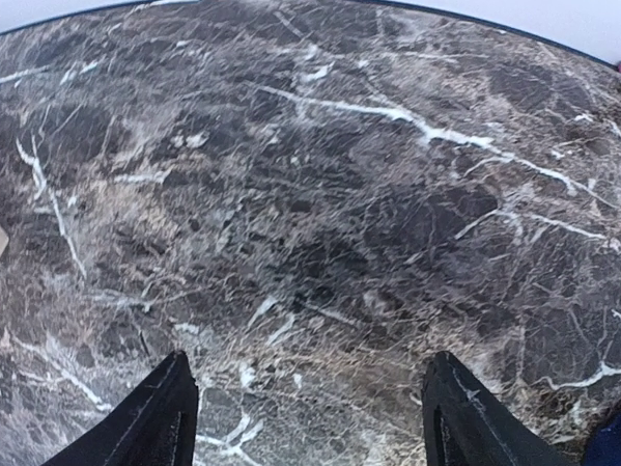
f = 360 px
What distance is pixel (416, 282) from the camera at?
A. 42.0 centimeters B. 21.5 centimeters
B
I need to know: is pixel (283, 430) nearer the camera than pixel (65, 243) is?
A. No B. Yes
B
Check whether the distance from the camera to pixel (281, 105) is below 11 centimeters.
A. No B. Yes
A
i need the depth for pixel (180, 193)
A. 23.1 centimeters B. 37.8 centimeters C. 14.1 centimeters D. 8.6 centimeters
A
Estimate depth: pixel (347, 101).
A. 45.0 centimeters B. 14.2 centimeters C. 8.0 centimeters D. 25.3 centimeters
D
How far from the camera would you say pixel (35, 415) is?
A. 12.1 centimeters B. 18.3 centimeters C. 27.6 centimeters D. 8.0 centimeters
B
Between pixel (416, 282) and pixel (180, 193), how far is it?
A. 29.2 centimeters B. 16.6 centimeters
B
